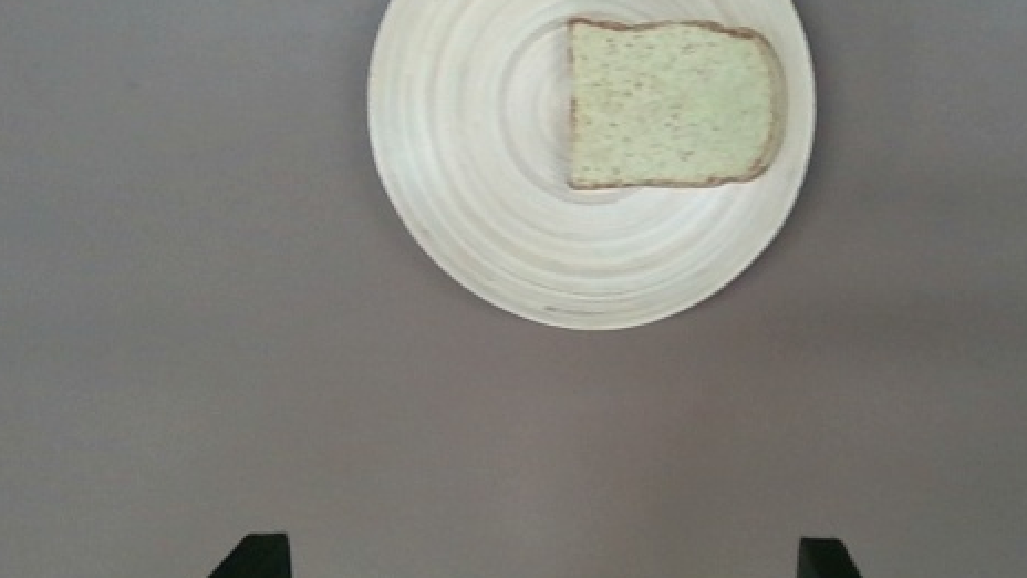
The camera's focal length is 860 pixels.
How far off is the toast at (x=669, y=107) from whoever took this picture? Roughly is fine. ~582 millimeters
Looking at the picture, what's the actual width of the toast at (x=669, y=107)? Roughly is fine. ~144 millimeters
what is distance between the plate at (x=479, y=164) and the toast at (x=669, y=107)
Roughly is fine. ~143 millimeters
